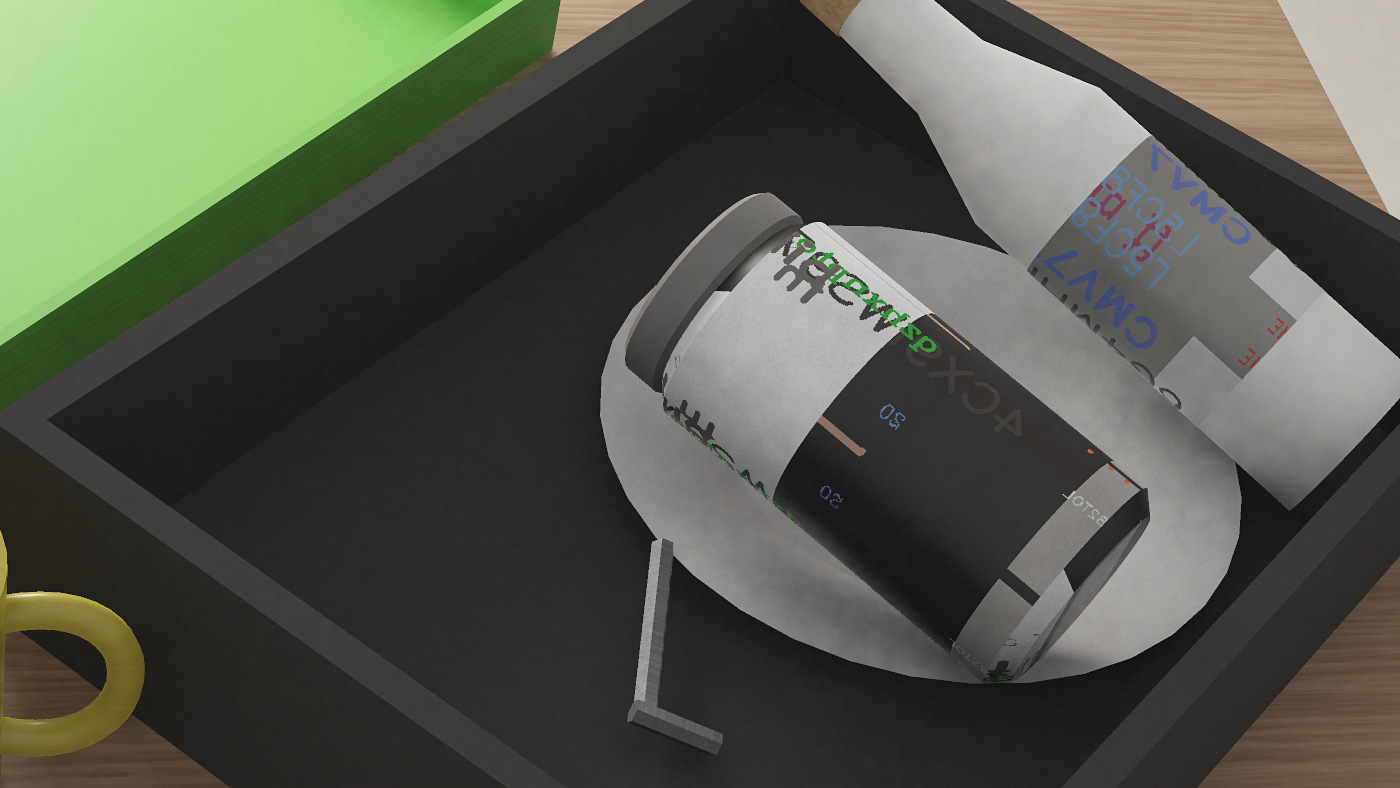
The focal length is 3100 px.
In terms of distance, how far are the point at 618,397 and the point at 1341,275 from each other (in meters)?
0.25

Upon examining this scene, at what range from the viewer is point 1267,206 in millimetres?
1046

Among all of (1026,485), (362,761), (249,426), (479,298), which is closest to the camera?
(362,761)

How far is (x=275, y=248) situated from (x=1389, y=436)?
0.34 meters

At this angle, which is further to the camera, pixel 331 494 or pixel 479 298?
pixel 479 298

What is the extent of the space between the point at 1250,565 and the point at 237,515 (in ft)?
1.06

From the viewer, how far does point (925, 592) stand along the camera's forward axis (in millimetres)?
889

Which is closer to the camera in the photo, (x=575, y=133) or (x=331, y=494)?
(x=331, y=494)

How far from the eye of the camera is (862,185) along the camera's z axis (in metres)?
1.11

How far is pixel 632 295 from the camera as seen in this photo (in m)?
1.05

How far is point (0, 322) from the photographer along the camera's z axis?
38.72 inches

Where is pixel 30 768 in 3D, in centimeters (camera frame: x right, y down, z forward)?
(-18.5, 10.4, 85.9)

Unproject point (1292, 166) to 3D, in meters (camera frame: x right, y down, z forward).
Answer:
(0.199, -0.076, 1.042)

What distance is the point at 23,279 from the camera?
3.280 ft

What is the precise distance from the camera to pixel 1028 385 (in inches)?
40.98

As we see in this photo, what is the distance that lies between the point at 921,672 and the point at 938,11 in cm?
22.9

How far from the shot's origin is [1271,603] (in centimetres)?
88.4
